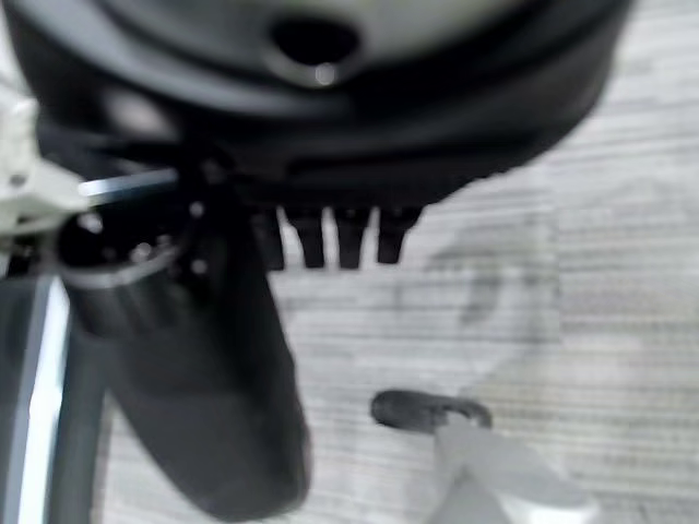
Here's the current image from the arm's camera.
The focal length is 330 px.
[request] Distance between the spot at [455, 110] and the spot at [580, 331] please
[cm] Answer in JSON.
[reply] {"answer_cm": 56.5}
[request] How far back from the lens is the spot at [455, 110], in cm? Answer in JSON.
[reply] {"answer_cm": 7.0}
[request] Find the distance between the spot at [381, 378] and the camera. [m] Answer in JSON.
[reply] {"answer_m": 0.608}
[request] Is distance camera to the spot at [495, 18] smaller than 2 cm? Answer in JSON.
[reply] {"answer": false}
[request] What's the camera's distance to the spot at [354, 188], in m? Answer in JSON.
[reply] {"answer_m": 0.079}
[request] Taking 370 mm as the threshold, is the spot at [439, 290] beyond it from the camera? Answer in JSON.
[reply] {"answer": true}
